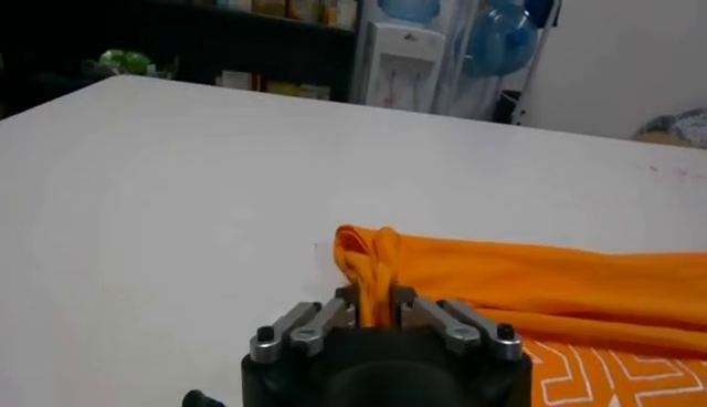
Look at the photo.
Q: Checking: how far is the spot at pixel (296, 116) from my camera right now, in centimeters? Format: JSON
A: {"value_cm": 52.9}
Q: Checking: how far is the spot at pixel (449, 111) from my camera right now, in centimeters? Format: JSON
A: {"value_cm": 201.5}
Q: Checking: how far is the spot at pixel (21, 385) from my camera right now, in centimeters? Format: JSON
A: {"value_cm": 15.3}
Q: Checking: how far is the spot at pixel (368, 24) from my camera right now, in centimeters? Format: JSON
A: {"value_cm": 159.4}
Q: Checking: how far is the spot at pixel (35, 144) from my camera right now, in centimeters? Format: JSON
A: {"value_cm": 33.9}
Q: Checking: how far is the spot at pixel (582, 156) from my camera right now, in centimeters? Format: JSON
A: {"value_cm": 57.1}
